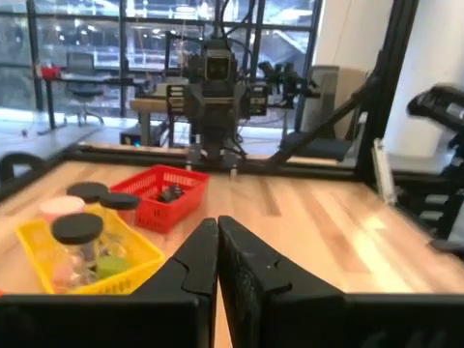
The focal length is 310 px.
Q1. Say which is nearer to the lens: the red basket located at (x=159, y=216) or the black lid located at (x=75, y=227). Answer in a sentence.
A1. The black lid is closer to the camera.

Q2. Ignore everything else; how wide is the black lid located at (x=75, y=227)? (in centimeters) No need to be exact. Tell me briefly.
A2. Best guess: 4 centimeters.

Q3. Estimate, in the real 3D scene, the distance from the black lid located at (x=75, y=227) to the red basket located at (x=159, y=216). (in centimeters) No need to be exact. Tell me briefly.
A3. About 19 centimeters apart.

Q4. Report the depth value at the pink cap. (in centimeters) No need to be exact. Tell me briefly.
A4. Depth: 32 centimeters.

